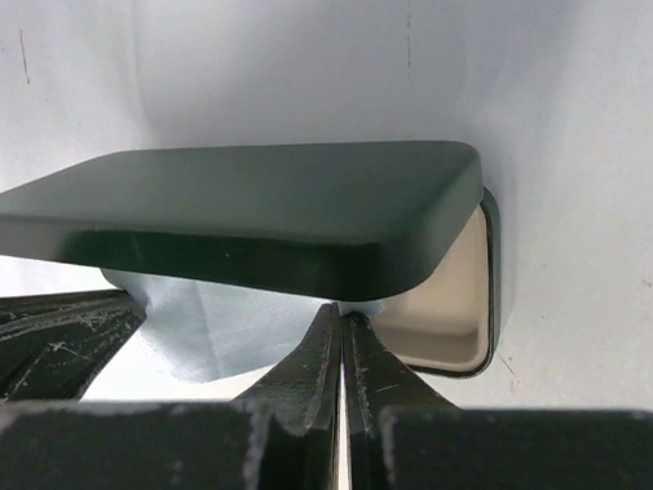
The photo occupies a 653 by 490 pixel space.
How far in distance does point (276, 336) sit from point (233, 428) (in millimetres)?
153

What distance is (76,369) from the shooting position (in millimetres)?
169

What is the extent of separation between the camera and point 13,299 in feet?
0.52

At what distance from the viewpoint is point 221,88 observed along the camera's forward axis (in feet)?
0.67

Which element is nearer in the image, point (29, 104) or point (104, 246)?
point (104, 246)

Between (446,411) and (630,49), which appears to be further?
(630,49)

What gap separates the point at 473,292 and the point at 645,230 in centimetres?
5.6

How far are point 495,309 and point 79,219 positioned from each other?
13.1cm

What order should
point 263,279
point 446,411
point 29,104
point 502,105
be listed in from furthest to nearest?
point 29,104, point 502,105, point 263,279, point 446,411

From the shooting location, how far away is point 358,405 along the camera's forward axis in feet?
0.25

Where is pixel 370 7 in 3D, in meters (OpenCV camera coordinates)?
(0.014, -0.076, 0.162)

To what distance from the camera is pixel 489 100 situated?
152mm

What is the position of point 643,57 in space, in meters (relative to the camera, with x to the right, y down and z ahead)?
(0.083, -0.049, 0.129)

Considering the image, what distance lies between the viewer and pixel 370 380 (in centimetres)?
8.9

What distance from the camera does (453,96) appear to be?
0.516 ft

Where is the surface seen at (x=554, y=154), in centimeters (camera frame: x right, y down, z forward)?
(6.7, -2.7, 14.7)

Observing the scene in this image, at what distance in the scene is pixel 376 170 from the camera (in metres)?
0.14

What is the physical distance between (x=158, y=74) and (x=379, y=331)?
0.14m

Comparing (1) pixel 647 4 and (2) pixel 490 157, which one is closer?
(1) pixel 647 4

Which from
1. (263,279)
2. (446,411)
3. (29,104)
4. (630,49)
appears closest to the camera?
(446,411)

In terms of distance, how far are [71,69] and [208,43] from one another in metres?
0.09

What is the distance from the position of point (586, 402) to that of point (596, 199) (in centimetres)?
7.1

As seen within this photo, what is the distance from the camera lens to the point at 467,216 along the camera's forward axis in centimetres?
13.4
